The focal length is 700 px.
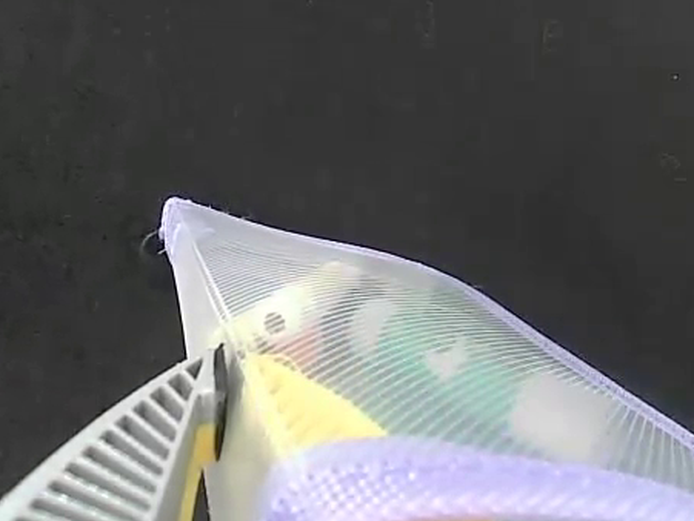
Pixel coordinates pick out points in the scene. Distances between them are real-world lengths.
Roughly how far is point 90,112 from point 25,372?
0.360 feet

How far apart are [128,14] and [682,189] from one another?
277 millimetres

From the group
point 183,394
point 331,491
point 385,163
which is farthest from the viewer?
point 385,163

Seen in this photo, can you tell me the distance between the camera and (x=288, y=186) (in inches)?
11.97

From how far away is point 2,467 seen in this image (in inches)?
9.77

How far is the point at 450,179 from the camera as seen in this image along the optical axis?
12.85 inches

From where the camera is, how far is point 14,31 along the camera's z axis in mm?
287

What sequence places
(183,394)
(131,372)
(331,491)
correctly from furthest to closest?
(131,372)
(183,394)
(331,491)

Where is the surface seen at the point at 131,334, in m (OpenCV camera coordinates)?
(-0.085, 0.029, 0.271)

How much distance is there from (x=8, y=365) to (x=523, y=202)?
233mm

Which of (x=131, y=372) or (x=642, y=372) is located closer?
(x=131, y=372)

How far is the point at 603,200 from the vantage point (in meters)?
0.346

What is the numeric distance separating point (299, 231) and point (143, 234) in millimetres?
65

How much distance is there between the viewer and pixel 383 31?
1.101ft

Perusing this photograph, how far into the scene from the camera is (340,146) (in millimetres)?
315

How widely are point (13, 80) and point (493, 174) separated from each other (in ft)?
0.706

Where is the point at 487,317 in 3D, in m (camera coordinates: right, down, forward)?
(0.059, 0.024, 0.304)

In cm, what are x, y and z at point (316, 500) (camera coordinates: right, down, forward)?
(-0.4, 3.1, 9.0)

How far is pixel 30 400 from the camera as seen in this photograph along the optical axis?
0.256 meters

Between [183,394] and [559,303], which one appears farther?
[559,303]

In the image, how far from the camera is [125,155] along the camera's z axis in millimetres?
288

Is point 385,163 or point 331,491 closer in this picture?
point 331,491

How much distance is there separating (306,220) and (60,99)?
0.115m
